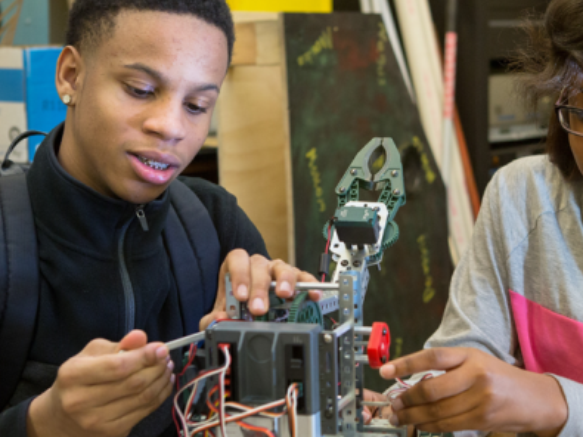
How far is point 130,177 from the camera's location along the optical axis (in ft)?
3.53

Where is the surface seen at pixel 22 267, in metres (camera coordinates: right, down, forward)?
(-0.35, 0.06, 1.06)

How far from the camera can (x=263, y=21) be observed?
96.4 inches

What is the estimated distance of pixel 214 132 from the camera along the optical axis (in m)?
2.76

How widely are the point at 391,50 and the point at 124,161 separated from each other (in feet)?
6.16

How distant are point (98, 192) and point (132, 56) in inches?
7.4

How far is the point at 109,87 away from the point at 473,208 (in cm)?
223

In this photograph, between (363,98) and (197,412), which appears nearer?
(197,412)

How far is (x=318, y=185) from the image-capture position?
8.25ft

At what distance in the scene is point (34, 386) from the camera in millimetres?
1085

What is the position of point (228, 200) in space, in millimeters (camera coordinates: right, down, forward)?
(-107, -31, 1360)

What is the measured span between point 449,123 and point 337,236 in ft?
6.63

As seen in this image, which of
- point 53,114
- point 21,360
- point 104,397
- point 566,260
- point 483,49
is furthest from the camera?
point 483,49

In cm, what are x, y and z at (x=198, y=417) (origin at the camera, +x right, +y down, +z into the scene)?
(-10, 22, 87)

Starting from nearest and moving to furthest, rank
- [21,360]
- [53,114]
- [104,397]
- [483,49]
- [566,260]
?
[104,397] < [21,360] < [566,260] < [53,114] < [483,49]

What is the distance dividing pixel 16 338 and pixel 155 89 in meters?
0.37

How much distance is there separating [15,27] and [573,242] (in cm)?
205

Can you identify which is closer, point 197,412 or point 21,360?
point 197,412

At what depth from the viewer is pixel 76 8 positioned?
1.14 meters

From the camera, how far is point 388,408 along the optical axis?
1032 mm

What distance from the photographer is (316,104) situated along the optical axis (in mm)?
2503

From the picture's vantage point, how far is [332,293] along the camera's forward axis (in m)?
0.99
